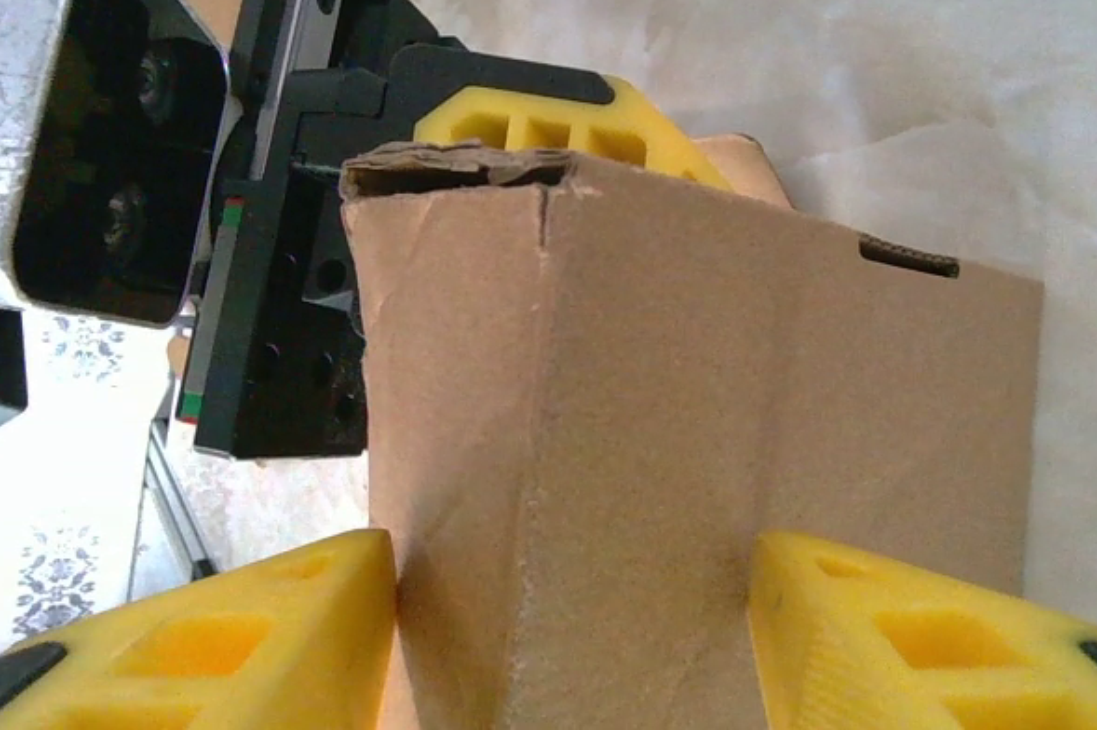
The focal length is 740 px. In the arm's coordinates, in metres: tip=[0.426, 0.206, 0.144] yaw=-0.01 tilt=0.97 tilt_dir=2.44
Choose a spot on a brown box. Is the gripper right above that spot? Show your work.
Brown box: pixel (630, 367)
Spot straight below the gripper: (575, 567)
Error right in the image ≈ 0.014 m
Error up in the image ≈ 0.025 m
Image right, in the arm's axes = (cos(yaw), sin(yaw)) = (cos(-0.01), sin(-0.01)) = (1.000, -0.010)
Image up, in the arm's axes = (-sin(yaw), cos(yaw)) = (0.010, 1.000)
Move = error right * image right + error up * image up = 0.014 * (1.000, -0.010) + 0.025 * (0.010, 1.000) = (0.014, 0.025) m
Goal = tip + move = (0.426, 0.206) + (0.014, 0.025) = (0.440, 0.231) m
Length of the move = sqrt(0.014^2 + 0.025^2) = 0.029 m
Lined up (within 0.02 m)? 0.029 >= 0.02, so no
